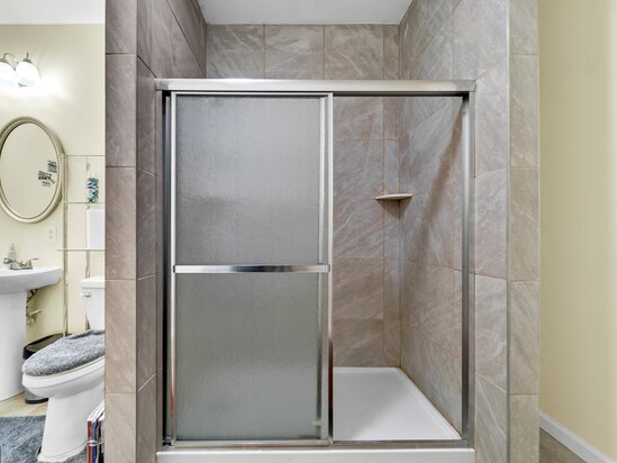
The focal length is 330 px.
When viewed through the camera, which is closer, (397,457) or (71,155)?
(397,457)

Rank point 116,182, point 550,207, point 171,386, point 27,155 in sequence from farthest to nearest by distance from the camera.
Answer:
point 27,155 > point 550,207 > point 171,386 > point 116,182

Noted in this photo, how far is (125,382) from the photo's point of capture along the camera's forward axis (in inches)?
46.2

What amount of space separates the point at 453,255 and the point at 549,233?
0.49m

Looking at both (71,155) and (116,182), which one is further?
(71,155)

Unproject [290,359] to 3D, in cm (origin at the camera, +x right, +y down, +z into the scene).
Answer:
(-8, 56, 143)

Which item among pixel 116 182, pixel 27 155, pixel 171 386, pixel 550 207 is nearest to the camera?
pixel 116 182

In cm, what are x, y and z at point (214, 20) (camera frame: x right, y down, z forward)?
(-66, -147, 225)

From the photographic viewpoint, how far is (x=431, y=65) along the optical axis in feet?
6.26

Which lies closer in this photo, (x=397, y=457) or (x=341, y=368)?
(x=397, y=457)

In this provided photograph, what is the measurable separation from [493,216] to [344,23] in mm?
1787

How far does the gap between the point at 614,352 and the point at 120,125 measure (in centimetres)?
215

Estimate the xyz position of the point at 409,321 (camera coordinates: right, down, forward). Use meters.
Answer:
(0.68, 0.61, 2.28)

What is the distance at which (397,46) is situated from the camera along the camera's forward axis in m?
2.40

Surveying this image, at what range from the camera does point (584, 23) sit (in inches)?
60.6

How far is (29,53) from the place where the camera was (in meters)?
1.90

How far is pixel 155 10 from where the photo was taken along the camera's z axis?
4.35ft

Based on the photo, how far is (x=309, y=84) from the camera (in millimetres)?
1394

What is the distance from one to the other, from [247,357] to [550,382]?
154cm

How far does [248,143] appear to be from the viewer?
4.60ft

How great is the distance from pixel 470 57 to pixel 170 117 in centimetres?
135

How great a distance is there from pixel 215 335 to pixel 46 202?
1.63 metres

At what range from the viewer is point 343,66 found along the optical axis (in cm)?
237
